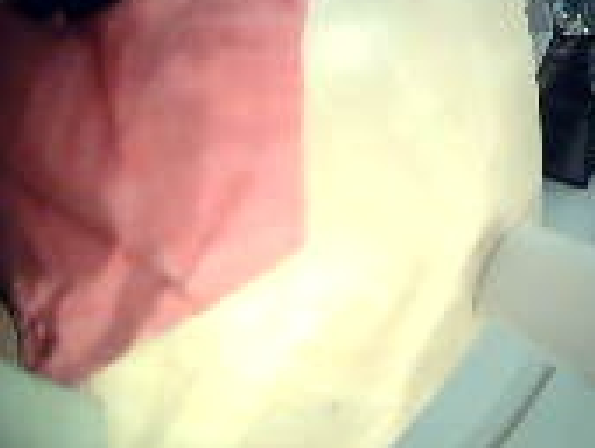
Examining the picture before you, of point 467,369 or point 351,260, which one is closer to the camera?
point 351,260

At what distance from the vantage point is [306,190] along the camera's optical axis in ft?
0.46

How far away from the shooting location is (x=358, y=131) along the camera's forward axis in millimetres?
138

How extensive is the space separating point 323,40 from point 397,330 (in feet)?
0.77

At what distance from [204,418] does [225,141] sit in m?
0.18

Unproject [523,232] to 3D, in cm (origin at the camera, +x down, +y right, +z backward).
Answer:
(1.0, 28.3, -25.0)

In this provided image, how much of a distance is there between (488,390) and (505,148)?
784 mm

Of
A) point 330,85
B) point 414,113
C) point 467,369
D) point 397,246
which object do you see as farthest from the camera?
point 467,369

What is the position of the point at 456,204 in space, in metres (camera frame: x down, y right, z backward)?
(-0.018, 0.136, -0.198)

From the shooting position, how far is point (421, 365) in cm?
27.9

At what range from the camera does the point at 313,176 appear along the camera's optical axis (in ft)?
0.45

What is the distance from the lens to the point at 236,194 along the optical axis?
99 millimetres

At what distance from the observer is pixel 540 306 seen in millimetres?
200

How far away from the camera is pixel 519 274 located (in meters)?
0.23

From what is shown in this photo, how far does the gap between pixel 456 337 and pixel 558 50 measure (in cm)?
144.7

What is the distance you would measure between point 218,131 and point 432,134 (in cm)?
14.3

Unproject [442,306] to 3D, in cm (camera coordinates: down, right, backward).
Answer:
(9.3, 15.5, -24.9)

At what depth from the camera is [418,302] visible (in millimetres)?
222

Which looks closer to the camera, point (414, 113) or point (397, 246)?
point (414, 113)

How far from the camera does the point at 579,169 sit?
638mm

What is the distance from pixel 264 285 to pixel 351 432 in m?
0.25

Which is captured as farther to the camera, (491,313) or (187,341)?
(491,313)

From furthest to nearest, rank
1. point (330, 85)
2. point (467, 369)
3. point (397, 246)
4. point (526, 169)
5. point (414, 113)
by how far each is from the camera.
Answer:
point (467, 369)
point (526, 169)
point (397, 246)
point (414, 113)
point (330, 85)
